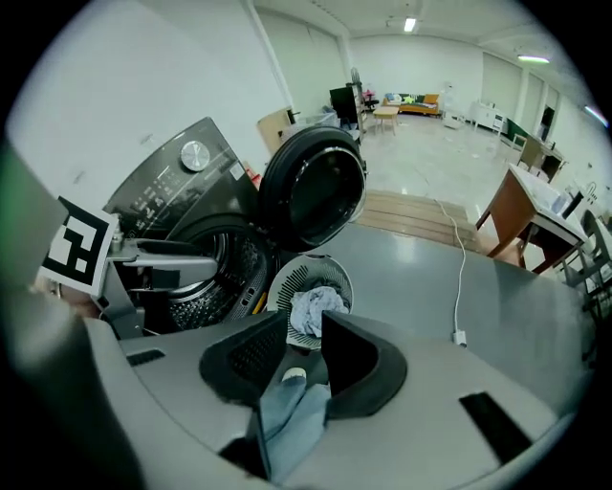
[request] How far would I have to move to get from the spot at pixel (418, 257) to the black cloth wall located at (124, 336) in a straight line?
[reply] black cloth wall not found
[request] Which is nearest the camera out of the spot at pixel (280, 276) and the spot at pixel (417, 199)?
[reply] the spot at pixel (280, 276)
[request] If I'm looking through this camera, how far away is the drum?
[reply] 0.654 m
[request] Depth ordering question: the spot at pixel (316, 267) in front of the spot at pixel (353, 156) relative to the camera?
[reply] no
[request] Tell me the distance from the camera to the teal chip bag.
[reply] no teal chip bag visible
